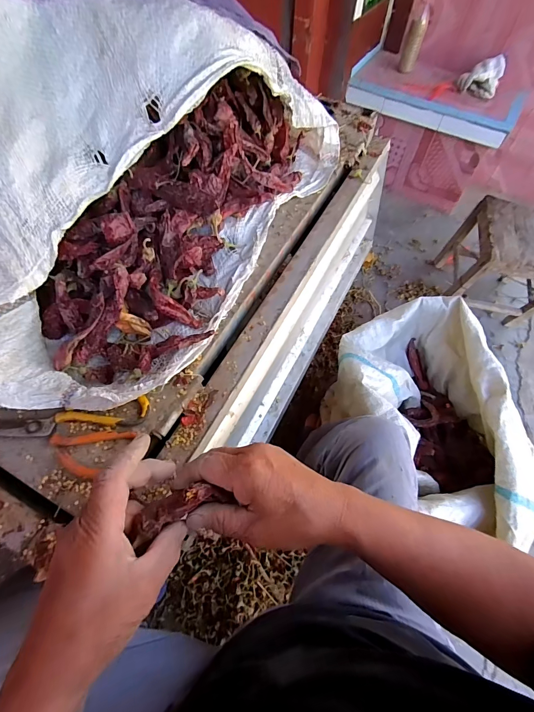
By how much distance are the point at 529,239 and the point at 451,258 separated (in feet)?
0.96

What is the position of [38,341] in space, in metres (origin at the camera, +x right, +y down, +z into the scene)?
(-0.264, -0.016, 0.391)

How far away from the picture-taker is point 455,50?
50.74 inches

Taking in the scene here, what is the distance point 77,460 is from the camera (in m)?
0.37

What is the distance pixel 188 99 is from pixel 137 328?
0.931 ft

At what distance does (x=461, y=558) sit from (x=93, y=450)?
1.200ft

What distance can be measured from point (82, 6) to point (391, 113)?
128.3cm

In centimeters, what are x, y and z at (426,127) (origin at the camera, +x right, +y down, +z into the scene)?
(60.5, -86.5, 128.6)

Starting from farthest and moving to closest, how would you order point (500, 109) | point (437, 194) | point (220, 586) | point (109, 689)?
point (437, 194), point (500, 109), point (220, 586), point (109, 689)

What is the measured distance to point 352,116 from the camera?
0.77 m

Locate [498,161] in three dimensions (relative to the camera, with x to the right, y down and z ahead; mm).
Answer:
(983, -827, 1438)

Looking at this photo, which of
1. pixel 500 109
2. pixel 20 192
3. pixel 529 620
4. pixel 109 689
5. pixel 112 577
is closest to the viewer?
pixel 112 577

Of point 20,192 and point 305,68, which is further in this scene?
point 305,68

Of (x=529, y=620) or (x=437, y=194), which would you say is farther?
(x=437, y=194)

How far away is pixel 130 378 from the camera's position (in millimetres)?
403

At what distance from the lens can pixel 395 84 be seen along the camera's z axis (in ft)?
4.21

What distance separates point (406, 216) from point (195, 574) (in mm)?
1511

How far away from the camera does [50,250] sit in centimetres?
36.7

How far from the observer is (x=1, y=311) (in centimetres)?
36.6

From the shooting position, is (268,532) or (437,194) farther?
(437,194)

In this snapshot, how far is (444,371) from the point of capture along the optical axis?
0.90 meters

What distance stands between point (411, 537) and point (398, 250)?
4.597 ft

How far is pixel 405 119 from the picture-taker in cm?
130.0
